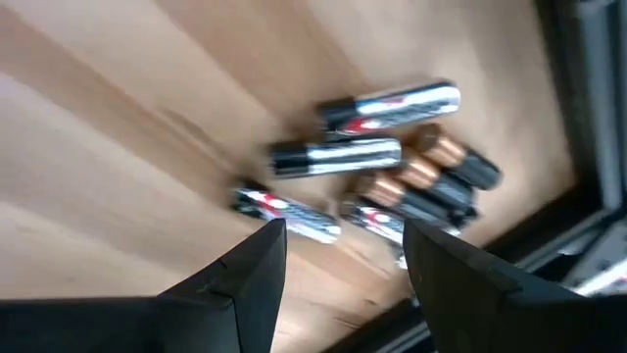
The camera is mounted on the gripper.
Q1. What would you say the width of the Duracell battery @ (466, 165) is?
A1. Close to 0.012 m.

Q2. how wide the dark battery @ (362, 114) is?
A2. I'd put it at 0.013 m.

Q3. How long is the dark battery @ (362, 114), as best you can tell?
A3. Around 0.050 m, longest side.

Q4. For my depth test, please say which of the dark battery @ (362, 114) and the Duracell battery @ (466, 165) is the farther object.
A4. The Duracell battery, it's more distant.

